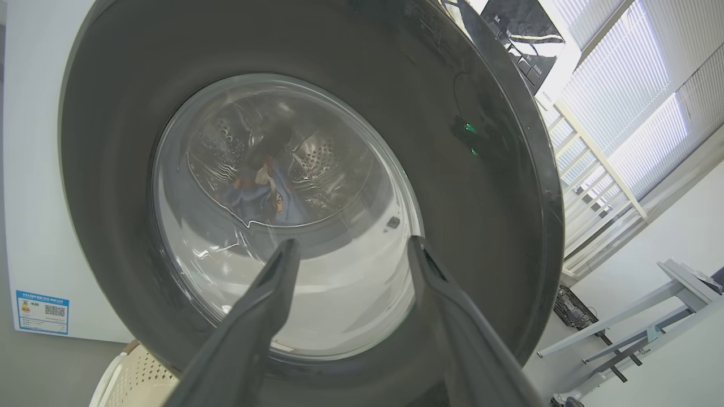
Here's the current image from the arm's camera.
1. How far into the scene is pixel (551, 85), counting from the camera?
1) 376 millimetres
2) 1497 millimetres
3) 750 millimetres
1) 376 millimetres
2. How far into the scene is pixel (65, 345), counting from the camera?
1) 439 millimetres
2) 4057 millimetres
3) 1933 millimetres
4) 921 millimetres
1) 439 millimetres
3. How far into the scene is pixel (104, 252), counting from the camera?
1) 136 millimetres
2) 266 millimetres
2) 266 millimetres
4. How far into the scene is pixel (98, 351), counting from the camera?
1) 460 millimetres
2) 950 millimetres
1) 460 millimetres
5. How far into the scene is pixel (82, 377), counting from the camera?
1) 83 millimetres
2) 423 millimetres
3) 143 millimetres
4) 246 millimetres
2) 423 millimetres
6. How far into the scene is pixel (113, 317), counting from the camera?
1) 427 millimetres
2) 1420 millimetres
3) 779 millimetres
1) 427 millimetres
